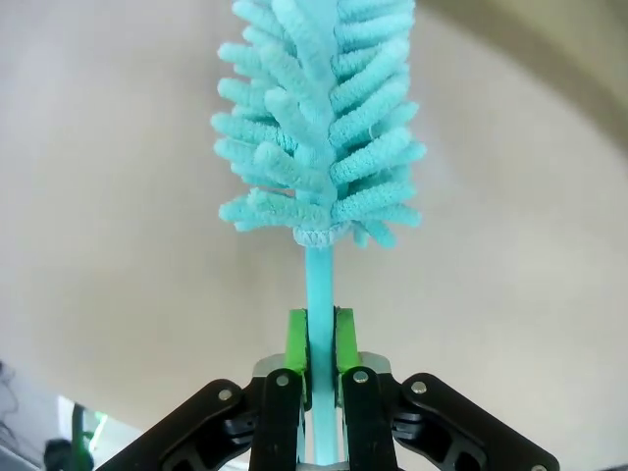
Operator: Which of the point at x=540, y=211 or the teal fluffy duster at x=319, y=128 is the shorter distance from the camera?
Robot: The teal fluffy duster at x=319, y=128.
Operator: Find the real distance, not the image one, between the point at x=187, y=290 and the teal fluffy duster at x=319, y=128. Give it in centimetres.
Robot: 18.2 centimeters.
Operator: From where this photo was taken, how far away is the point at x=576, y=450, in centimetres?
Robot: 36.2 centimeters.
